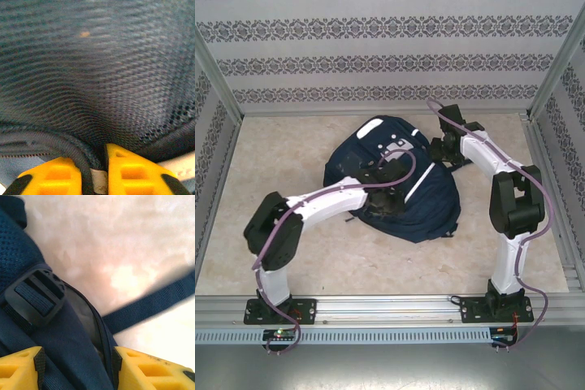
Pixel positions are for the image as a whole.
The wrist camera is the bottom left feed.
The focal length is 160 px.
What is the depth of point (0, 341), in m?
0.097
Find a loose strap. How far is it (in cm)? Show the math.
Pixel: (158, 302)
Edge pixels: (155, 291), (164, 309)
Apparent size = √((164 − 155)² + (309 − 291)²) = 20 px
True size ≈ 2.1 cm
Depth = focal length × true size ÷ apparent size = 160 × 2.1 ÷ 20 = 16.8 cm
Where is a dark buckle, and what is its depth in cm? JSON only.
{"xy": [34, 296], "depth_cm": 10.8}
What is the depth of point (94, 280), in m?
0.175
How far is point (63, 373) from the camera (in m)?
0.107
